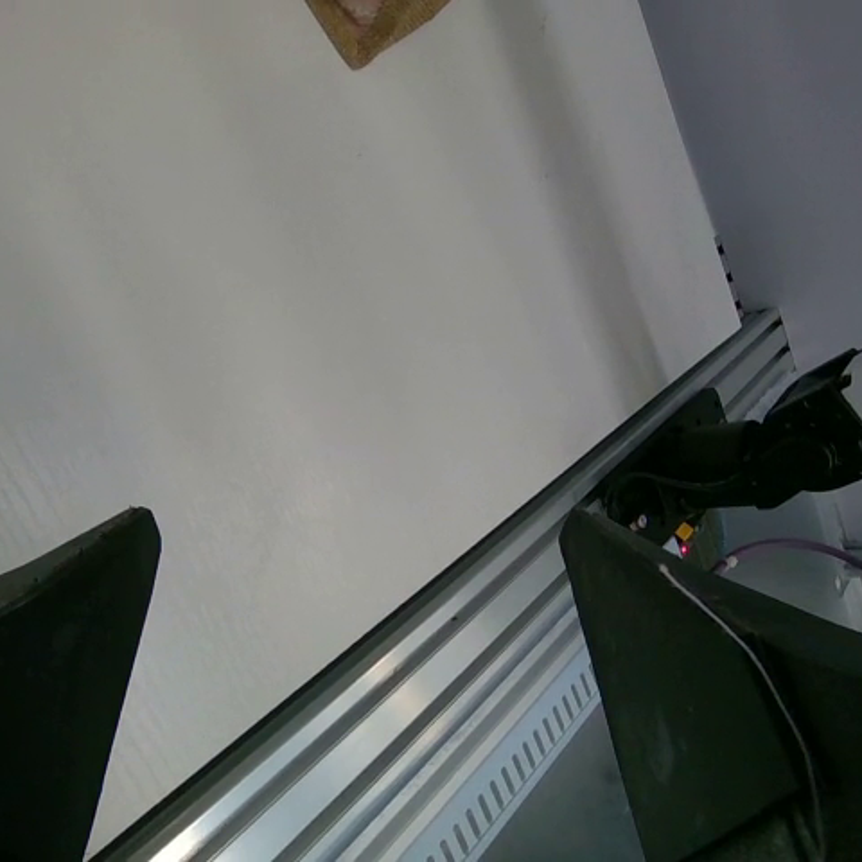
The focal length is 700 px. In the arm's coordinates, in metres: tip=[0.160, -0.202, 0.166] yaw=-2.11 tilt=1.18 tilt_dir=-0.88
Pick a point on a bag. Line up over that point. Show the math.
Bag: pixel (370, 27)
Spot straight below the gripper: (106, 545)
Error right in the picture ≈ 0.111 m
Error up in the picture ≈ 0.281 m
Picture right, in the arm's axes = (cos(yaw), sin(yaw)) = (cos(-2.11), sin(-2.11)) = (-0.513, -0.858)
Picture up, in the arm's axes = (-sin(yaw), cos(yaw)) = (0.858, -0.513)
Move = error right · picture right + error up · picture up = 0.111 · (-0.513, -0.858) + 0.281 · (0.858, -0.513) = (0.184, -0.239) m
New position = tip + move = (0.160, -0.202) + (0.184, -0.239) = (0.344, -0.441) m
Length of the move = √(0.184² + (-0.239)²) = 0.302 m
Lined up already (within 0.02 m)? 0.302 ≥ 0.02, so no
